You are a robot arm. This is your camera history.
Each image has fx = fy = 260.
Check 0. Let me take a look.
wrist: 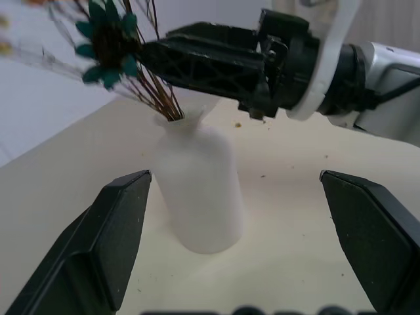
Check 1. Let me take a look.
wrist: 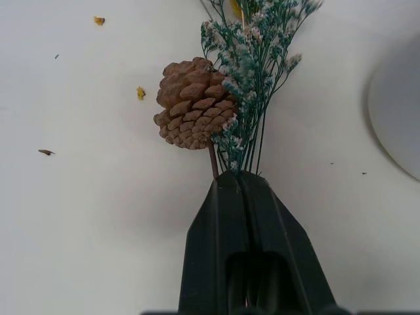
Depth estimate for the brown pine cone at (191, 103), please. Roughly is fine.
It's 108 mm away.
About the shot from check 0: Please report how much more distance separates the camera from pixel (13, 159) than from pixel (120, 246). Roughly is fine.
Depth difference is 509 mm.
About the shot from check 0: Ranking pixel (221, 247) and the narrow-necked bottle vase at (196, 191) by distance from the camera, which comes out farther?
Pixel (221, 247), by depth.
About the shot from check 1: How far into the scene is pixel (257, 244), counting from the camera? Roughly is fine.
I'd say 63 mm.
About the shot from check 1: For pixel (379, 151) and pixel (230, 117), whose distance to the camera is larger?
pixel (379, 151)
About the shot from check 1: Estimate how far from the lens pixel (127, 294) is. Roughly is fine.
Around 111 mm.
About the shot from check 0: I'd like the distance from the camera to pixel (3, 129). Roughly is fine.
557 mm.
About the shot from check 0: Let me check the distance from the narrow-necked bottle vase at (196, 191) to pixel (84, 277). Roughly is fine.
My estimate is 166 mm.
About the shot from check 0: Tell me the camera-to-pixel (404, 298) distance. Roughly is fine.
That's 62 mm.
